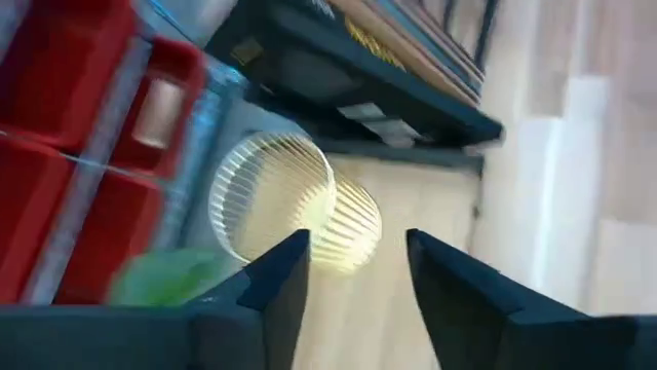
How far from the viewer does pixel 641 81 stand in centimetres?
34.1

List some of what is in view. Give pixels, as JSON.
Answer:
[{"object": "ribbed glass", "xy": [293, 210]}]

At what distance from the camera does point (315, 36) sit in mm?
231

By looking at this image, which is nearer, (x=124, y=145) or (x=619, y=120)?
(x=619, y=120)

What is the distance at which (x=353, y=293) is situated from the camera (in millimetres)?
256

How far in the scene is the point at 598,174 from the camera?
33.6 cm

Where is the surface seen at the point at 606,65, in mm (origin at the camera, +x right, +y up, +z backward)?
(297, 133, -356)

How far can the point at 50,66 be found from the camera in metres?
1.016

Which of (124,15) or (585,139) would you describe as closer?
(585,139)

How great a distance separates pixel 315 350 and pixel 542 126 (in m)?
0.333

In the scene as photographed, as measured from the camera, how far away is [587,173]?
340 millimetres

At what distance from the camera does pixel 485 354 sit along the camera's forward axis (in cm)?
6.0

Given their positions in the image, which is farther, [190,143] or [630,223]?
[190,143]

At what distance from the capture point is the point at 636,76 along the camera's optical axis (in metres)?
0.343

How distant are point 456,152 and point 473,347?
21.1 centimetres

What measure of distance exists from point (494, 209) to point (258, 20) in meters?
0.303

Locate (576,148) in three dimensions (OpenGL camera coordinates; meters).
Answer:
(0.260, 0.042, -0.349)

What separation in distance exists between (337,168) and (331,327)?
128mm
